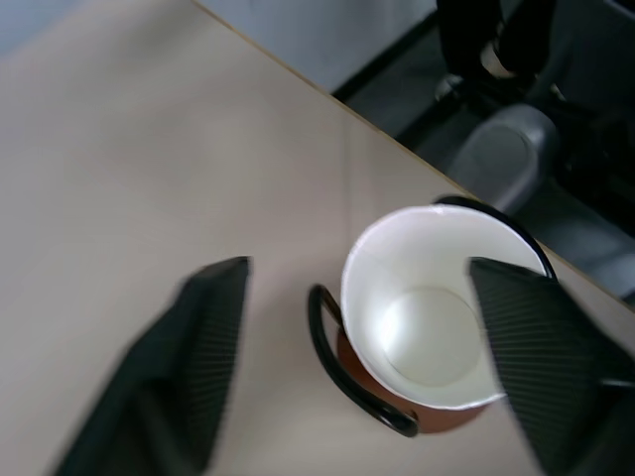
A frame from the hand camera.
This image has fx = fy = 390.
**What depth would a depth sensor at the camera report for the top cup at (428, 326) in m? No need to be exact.**
~0.25 meters.

**Quick one: depth of the spot at pixel (544, 138) in m? No need to be exact.**
~0.41 meters.

**Report the depth value at the spot at pixel (309, 95). I need it in m. No need to be exact.**
~0.35 meters.

**How far does the camera sit from the spot at pixel (590, 324) in m? No need to be exact.**
~0.07 meters.

**Estimate, in the real 3D scene, the distance from the spot at pixel (488, 298) to the top cup at (428, 326). I need it in m. No need to be exact.**
~0.16 meters.

**Not the pixel distance, the real one: how far is the spot at pixel (348, 178) from the spot at pixel (309, 95) in m? No need to be exact.**
~0.10 meters.

**From the camera's point of view, is the spot at pixel (436, 290) or the spot at pixel (348, 178) farther away?**
The spot at pixel (348, 178).

